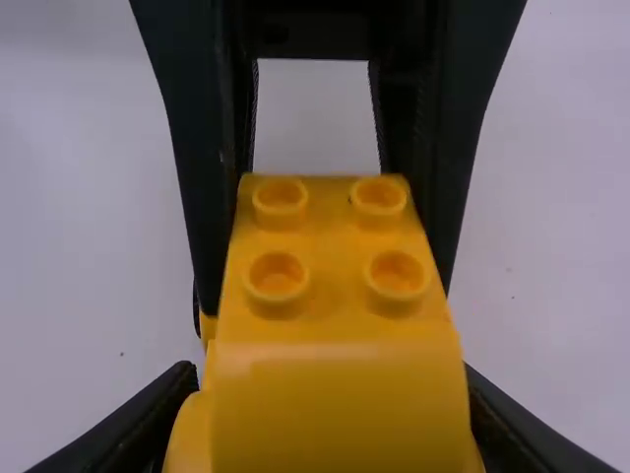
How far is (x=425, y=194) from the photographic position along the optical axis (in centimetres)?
6.9

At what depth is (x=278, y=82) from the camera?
21.3 cm

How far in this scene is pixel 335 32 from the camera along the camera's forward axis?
106mm

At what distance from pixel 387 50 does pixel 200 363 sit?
0.310 ft

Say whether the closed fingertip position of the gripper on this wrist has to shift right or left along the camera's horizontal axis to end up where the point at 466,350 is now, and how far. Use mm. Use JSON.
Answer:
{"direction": "right", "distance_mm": 44}

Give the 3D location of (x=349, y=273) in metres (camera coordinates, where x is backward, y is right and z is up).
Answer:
(-0.064, 0.006, -0.005)

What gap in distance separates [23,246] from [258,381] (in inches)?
4.70

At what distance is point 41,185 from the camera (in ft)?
0.488

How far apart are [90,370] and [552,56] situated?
31.5cm

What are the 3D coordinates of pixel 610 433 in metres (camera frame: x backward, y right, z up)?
(-0.101, 0.078, -0.051)

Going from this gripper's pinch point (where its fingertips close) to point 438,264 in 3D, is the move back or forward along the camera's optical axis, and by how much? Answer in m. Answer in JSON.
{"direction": "back", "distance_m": 0.018}

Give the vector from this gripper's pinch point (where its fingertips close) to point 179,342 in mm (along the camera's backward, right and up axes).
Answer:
(-15, -40, 6)

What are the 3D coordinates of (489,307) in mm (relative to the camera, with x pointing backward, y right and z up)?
(-124, 56, -22)

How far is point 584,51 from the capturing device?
0.879 ft

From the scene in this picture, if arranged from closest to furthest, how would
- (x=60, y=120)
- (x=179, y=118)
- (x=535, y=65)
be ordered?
(x=179, y=118) < (x=60, y=120) < (x=535, y=65)

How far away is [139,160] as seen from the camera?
162 millimetres

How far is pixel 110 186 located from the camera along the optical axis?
150 mm

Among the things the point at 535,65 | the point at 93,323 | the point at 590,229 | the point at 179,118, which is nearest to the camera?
the point at 179,118

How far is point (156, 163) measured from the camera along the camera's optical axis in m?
0.161

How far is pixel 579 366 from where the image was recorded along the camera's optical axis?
4.45 inches

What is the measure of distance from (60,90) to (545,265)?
0.236 metres

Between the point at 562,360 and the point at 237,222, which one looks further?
the point at 562,360

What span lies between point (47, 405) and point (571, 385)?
0.141 m

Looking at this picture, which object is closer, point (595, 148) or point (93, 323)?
point (93, 323)

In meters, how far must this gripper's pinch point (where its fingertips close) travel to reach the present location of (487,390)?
0.040

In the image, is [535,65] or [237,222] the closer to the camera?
[237,222]

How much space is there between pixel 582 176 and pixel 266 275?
0.566 ft
